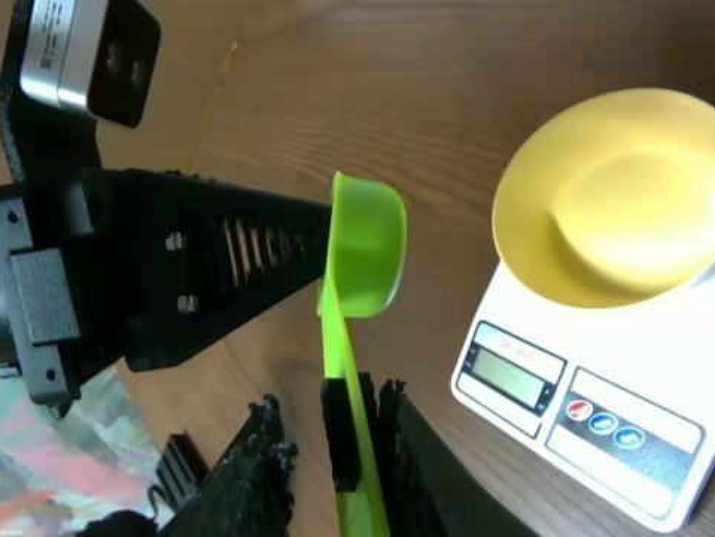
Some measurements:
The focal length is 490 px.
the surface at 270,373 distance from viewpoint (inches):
21.7
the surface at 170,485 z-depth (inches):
23.6
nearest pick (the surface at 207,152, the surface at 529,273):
surface at 529,273
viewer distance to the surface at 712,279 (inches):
10.1
